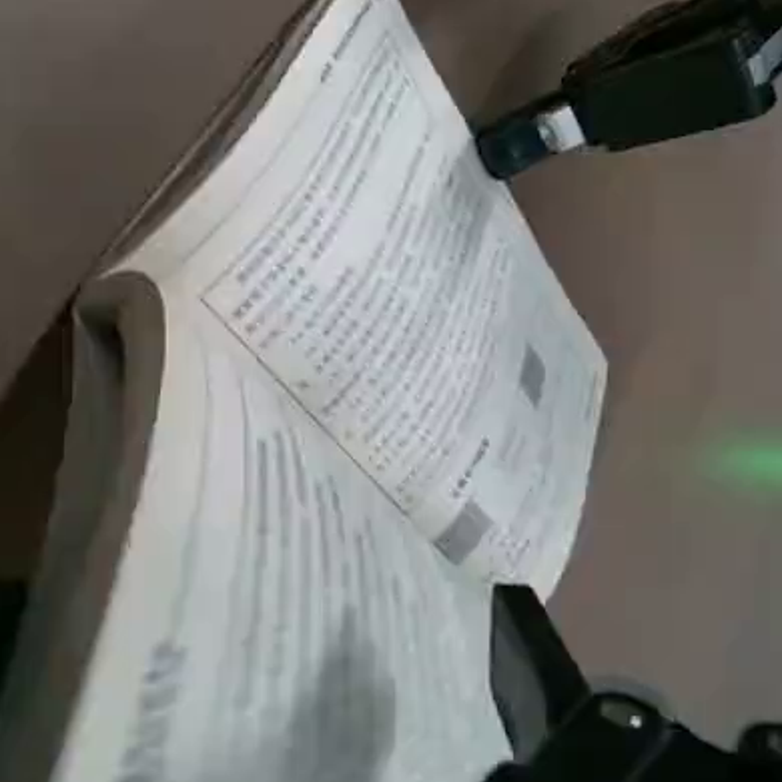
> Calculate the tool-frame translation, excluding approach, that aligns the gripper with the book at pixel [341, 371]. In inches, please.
right by 0.7 inches, up by 1.2 inches
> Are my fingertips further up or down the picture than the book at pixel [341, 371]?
down
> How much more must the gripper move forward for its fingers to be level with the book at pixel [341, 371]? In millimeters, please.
87 millimeters
